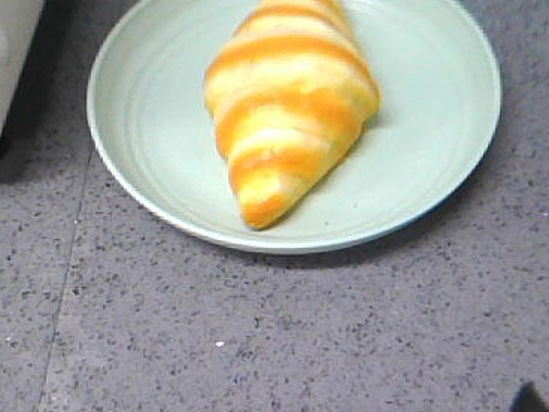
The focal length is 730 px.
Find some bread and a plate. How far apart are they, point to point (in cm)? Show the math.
Bread: at (290, 82), depth ≈ 32.5 cm
Plate: at (433, 63), depth ≈ 37.6 cm
Offset in the image plane ≈ 7.8 cm
Depth offset = 37.6 - 32.5 = 5.1 cm
Distance = √(offset in the image plane² + depth offset²) = √(7.8² + 5.1²) = 9.3 cm
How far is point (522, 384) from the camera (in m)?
0.297
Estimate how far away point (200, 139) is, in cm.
36.7
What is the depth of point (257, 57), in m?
0.334
